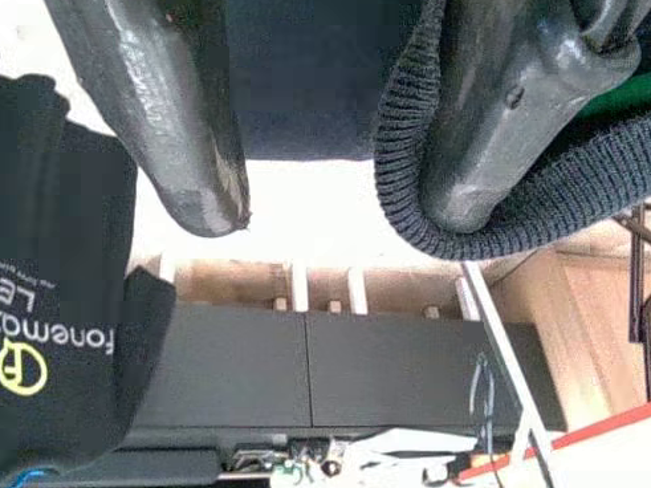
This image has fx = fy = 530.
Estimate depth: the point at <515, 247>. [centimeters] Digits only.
9.7
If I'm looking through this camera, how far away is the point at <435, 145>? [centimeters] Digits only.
8.3
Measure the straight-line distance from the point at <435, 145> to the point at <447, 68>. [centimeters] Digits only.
1.2
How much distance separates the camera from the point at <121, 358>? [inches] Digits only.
32.3
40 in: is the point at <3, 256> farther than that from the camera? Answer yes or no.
no
